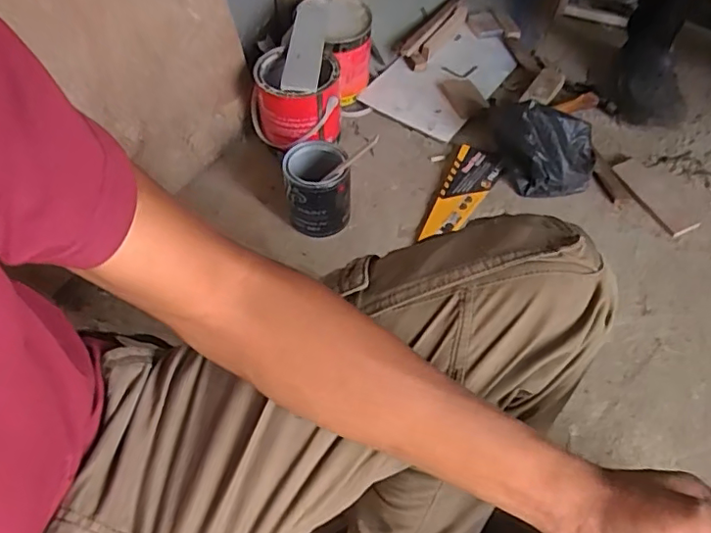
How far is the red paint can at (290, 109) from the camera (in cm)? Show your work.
Edge pixels: (281, 46), (281, 149)
Physical size ≈ 19.0 cm
Apparent size = 149 - 46 = 103 px
Focal length ≈ 560 px
Distance from the camera = focal length × physical size / apparent size = 560 × 19.0 / 103 = 103.3 cm
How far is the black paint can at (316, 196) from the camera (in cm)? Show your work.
Edge pixels: (316, 140), (316, 237)
Physical size ≈ 16.5 cm
Apparent size = 237 - 140 = 97 px
Distance from the camera = focal length × physical size / apparent size = 560 × 16.5 / 97 = 95.3 cm
